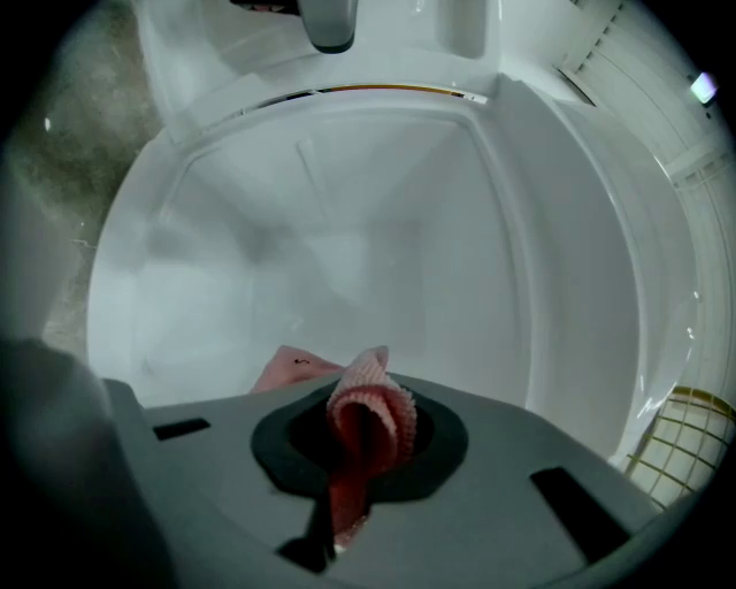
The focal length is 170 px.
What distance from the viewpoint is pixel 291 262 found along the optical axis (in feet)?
0.834

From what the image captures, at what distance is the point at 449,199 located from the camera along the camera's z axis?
0.162 metres

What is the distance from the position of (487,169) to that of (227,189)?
11.17 inches

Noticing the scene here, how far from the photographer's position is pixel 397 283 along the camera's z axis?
0.779 feet

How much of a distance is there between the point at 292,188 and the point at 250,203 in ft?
0.244

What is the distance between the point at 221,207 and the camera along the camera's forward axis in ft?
0.597

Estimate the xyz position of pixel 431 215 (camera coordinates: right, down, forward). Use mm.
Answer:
(83, -95, 208)

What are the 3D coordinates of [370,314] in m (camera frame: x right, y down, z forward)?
(0.004, 0.035, 0.232)

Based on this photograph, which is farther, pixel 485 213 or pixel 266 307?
pixel 266 307

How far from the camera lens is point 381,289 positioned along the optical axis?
238mm

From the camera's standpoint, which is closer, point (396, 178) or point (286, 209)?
point (396, 178)

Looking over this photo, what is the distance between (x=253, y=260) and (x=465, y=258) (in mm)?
299

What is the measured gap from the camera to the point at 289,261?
0.836 ft

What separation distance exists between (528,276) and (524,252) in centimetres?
1.4

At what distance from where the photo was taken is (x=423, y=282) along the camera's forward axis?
231 millimetres

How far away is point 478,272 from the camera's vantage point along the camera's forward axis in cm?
12.3

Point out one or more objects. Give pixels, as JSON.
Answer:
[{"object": "cloth", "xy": [368, 404]}]
